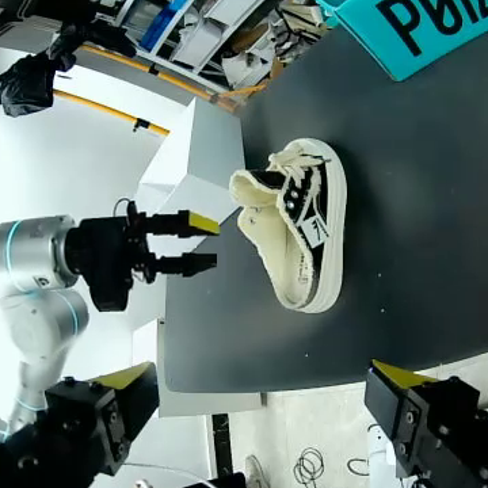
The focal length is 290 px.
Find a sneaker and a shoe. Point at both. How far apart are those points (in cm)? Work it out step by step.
Sneaker: pixel (293, 201), depth ≈ 33.5 cm
Shoe: pixel (256, 483), depth ≈ 122.7 cm
Difference across the image ≈ 124.5 cm
Depth difference = 122.7 − 33.5 = 89.2 cm
Straight-line distance = √(difference across the image² + depth difference²) = √(124.5² + 89.2²) = 153.2 cm
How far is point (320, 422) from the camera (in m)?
1.128
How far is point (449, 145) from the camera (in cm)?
26.2
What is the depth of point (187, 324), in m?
0.655
